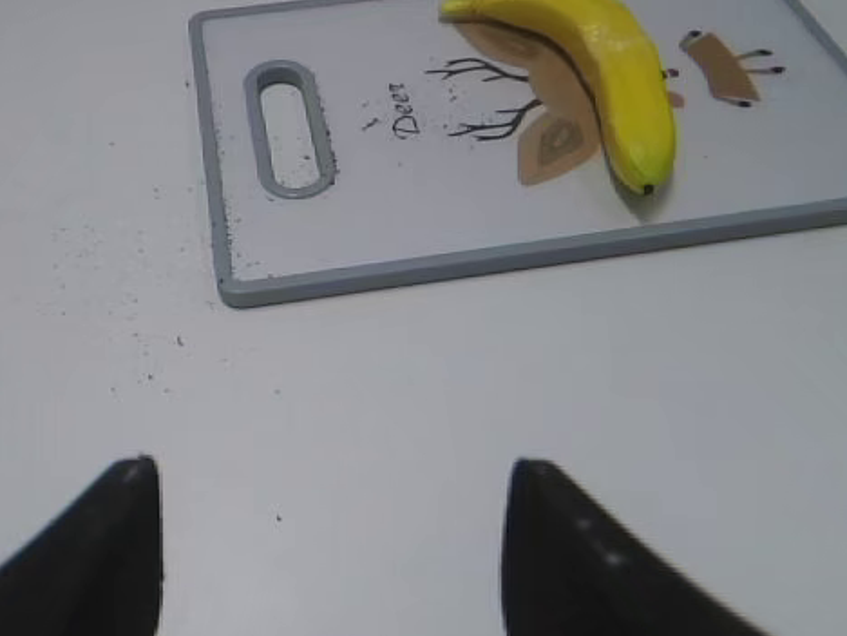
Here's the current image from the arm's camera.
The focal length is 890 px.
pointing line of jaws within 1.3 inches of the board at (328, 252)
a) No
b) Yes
a
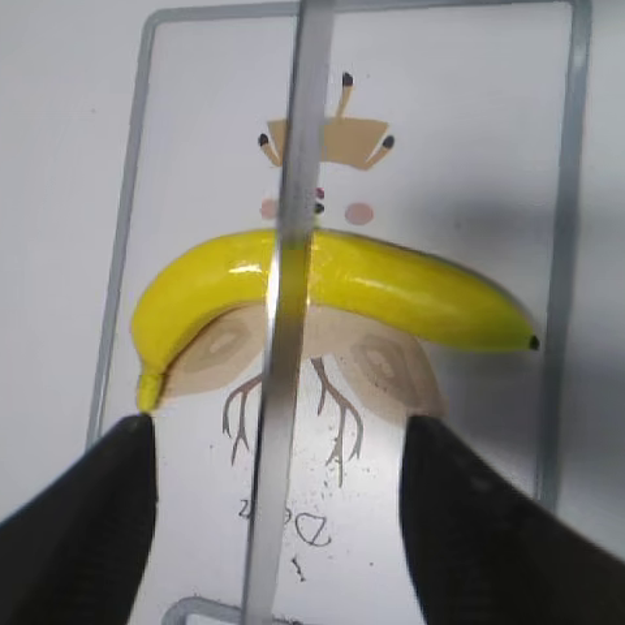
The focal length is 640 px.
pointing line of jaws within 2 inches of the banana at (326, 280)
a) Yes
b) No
a
